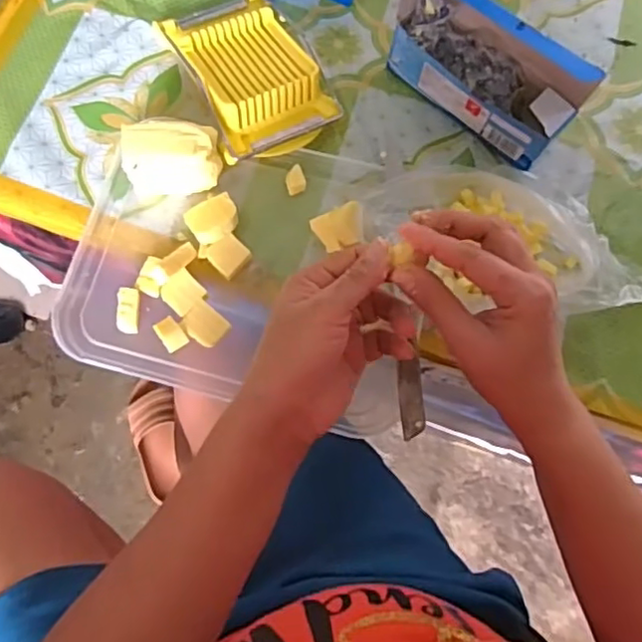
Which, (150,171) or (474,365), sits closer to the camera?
(474,365)

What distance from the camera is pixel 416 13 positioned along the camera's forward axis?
0.545 metres

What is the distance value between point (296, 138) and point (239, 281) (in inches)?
5.69

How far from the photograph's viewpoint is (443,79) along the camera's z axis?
21.76 inches

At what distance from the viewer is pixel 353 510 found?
56.5 centimetres

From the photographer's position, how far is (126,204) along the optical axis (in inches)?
22.48

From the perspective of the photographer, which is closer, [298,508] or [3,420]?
[298,508]

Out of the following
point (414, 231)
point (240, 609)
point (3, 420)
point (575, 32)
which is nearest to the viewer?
point (414, 231)

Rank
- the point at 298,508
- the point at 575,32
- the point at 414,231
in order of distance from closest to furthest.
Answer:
1. the point at 414,231
2. the point at 298,508
3. the point at 575,32

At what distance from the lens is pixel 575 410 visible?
38.8 cm

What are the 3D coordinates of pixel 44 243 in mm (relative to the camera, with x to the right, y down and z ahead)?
(-287, -83, 615)

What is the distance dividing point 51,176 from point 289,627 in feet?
1.401

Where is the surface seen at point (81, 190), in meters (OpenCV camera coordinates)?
(-0.231, -0.127, 0.565)

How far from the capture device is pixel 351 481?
583mm

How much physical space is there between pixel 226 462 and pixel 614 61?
559 millimetres

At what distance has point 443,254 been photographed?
1.203 ft

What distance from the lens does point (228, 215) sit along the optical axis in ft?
1.792

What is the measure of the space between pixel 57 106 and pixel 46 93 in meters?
0.020

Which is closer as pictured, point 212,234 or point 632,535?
point 632,535

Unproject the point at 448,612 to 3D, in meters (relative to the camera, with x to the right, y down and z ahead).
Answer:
(0.075, 0.172, 0.428)

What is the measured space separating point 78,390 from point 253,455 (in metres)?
1.014

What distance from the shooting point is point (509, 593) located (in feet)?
1.797

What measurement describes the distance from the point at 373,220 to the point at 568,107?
0.195 metres
